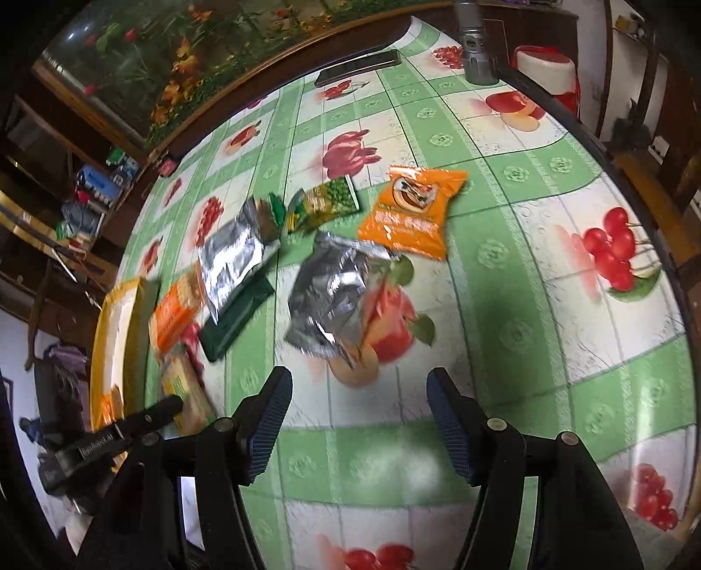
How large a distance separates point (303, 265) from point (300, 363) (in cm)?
7.3

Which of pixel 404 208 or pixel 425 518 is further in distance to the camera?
pixel 404 208

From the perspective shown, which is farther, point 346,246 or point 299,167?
point 299,167

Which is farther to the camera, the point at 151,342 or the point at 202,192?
the point at 202,192

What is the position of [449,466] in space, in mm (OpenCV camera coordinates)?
(55, 98, 133)

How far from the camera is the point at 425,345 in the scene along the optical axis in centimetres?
16.5

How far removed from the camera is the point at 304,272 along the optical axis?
19.4 cm

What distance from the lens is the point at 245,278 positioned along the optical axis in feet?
0.717

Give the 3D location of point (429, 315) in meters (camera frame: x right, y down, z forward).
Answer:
(0.046, 0.009, 0.170)

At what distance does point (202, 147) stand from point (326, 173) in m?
0.478

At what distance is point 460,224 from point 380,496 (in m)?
0.196

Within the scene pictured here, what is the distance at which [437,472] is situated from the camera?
0.134 metres

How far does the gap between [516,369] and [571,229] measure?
112 mm

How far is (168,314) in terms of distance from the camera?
25.7 cm

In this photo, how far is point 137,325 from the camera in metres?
0.279

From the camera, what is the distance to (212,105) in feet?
2.854

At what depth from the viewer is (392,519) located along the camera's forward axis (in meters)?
0.130

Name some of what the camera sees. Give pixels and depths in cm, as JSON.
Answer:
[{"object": "crumpled silver packet", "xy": [333, 294], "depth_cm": 17.7}]
